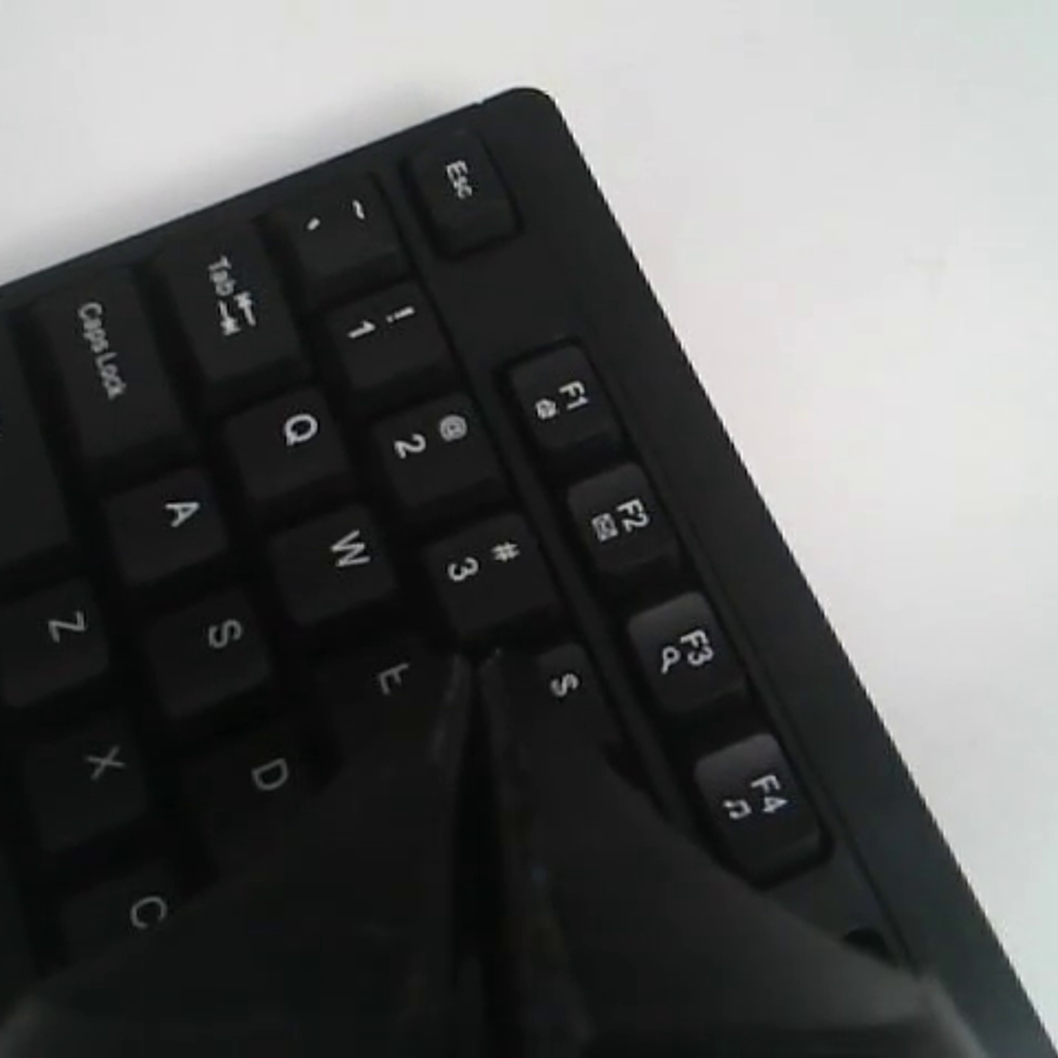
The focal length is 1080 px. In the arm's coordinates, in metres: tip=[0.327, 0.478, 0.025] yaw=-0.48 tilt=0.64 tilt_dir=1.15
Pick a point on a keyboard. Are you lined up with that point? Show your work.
Keyboard: pixel (124, 527)
Spot straight below the gripper: (474, 791)
Gap right in the picture ≈ -0.048 m
Gap up in the picture ≈ 0.034 m
Picture right, in the arm's axes = (cos(yaw), sin(yaw)) = (cos(-0.48), sin(-0.48)) = (0.887, -0.462)
Picture up, in the arm's axes = (-sin(yaw), cos(yaw)) = (0.462, 0.887)
Move = gap right * picture right + gap up * picture up = -0.048 * (0.887, -0.462) + 0.034 * (0.462, 0.887) = (-0.027, 0.052) m
Goal = tip + move = (0.327, 0.478) + (-0.027, 0.052) = (0.300, 0.530) m
Distance to move = sqrt((-0.027)^2 + 0.052^2) = 0.059 m
Lined up (within 0.02 m)? 0.059 >= 0.02, so no
